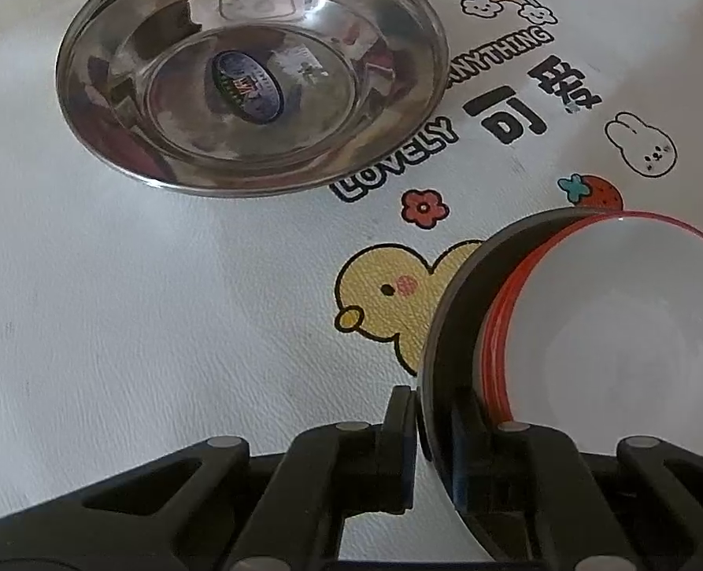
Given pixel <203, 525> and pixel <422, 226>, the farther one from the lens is pixel <422, 226>.
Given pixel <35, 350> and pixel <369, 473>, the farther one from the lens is pixel <35, 350>.
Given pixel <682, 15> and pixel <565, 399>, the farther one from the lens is pixel <682, 15>.
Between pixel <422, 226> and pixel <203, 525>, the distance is 17.4 cm.
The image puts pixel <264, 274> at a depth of 21.8 cm.
